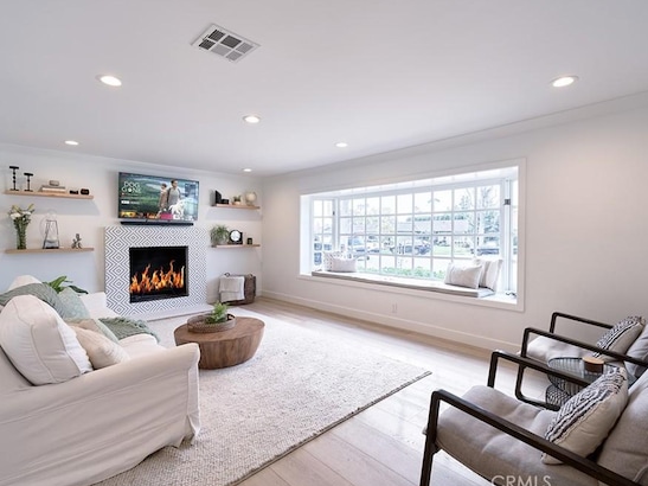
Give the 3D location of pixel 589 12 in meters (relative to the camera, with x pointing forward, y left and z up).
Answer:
(1.53, -1.30, 1.13)

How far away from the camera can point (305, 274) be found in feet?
18.6

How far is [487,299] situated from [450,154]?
5.64 feet

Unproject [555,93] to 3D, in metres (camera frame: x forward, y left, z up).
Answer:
(2.43, -1.79, 1.16)

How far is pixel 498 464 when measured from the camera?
1.26 m

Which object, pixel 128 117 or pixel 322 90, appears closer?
pixel 322 90

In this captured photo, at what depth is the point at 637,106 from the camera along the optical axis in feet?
8.35

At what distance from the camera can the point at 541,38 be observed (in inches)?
68.8

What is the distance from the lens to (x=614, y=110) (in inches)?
104

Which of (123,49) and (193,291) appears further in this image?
(193,291)

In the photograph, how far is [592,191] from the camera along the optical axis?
2.80m

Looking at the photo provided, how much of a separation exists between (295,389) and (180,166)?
4.17 m

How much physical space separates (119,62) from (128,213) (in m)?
3.31

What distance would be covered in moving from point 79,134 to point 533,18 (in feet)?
13.9

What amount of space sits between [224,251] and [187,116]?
3351 millimetres

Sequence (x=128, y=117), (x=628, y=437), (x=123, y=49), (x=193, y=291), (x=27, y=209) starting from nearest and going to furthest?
(x=628, y=437) → (x=123, y=49) → (x=128, y=117) → (x=27, y=209) → (x=193, y=291)

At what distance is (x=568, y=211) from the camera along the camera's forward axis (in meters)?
2.94

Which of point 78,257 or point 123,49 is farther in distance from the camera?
point 78,257

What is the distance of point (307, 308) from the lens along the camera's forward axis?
17.8 ft

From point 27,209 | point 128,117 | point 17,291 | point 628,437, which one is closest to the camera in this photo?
point 628,437

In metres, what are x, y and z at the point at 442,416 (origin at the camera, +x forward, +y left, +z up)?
(1.51, -0.56, -0.82)

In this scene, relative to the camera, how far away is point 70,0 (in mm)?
1522

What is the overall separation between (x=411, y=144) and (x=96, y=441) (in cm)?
381
